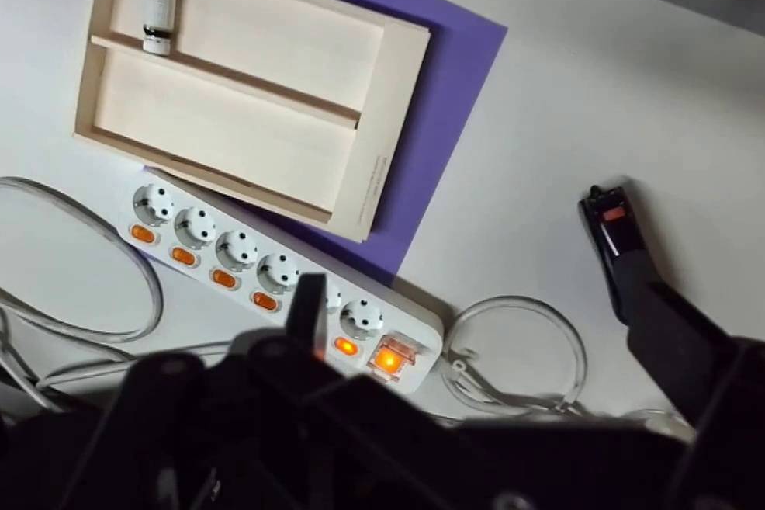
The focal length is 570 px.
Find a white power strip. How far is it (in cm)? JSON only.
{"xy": [181, 223], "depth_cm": 51.6}
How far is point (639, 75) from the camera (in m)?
0.457
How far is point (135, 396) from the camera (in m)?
0.099
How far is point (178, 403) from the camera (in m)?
0.097
